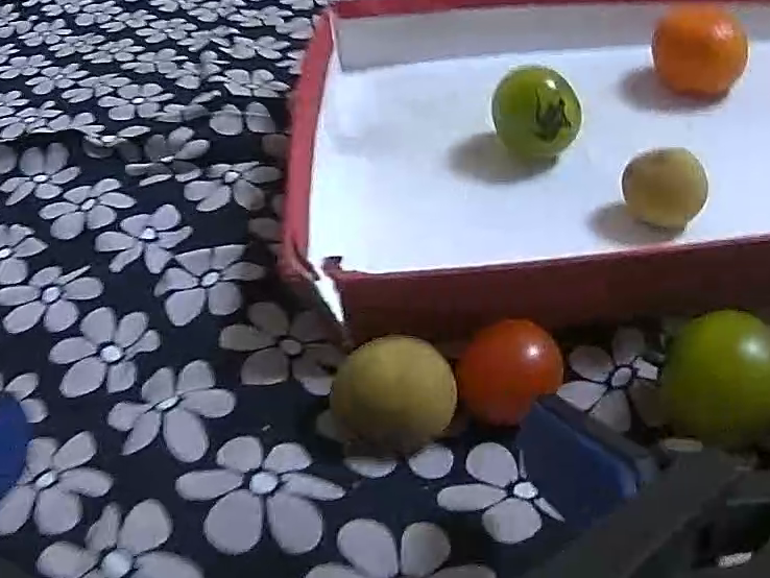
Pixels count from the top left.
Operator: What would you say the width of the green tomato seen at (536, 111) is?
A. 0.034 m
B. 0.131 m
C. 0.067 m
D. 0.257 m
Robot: A. 0.034 m
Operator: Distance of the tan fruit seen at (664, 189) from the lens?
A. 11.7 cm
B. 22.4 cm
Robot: B. 22.4 cm
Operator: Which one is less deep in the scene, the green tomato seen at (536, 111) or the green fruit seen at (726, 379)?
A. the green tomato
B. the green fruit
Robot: B. the green fruit
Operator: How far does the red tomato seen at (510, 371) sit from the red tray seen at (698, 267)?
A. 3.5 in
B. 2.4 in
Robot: B. 2.4 in
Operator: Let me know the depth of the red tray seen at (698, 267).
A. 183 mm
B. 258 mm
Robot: A. 183 mm
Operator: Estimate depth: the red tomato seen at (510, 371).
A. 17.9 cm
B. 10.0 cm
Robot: A. 17.9 cm
